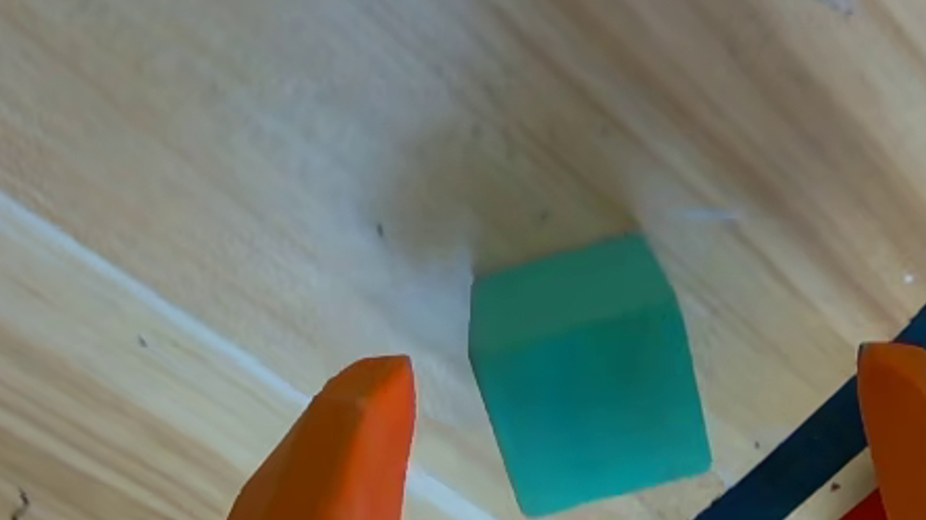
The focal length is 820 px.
Quick check: width of the green cube?
a. 0.020 meters
b. 0.040 meters
=> b.
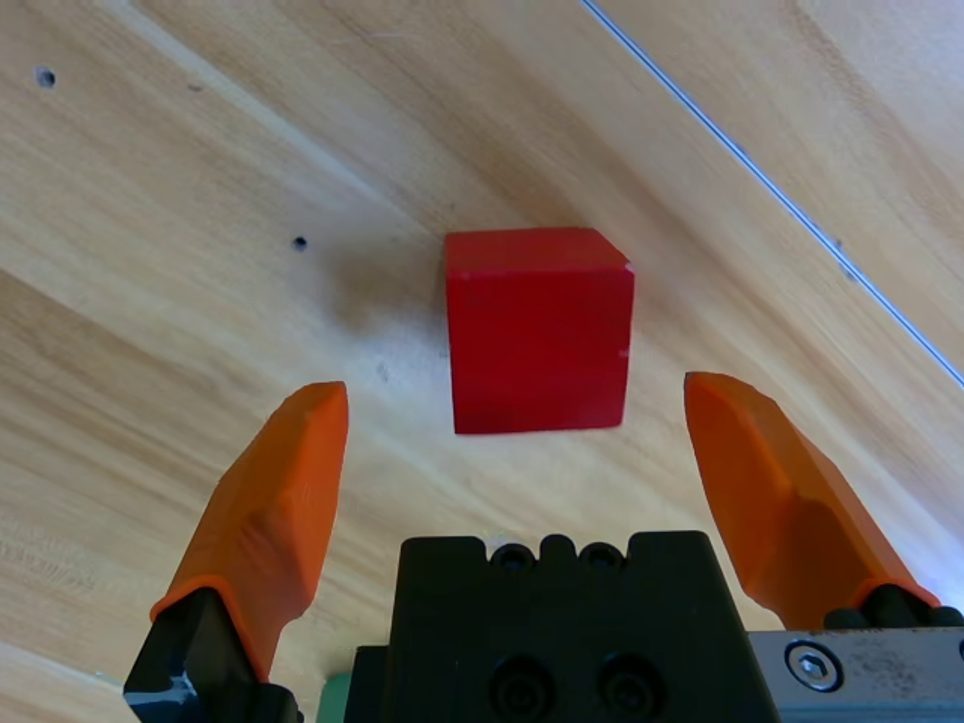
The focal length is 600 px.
Quick check: width of the red cube?
a. 0.039 meters
b. 0.060 meters
c. 0.026 meters
=> a.
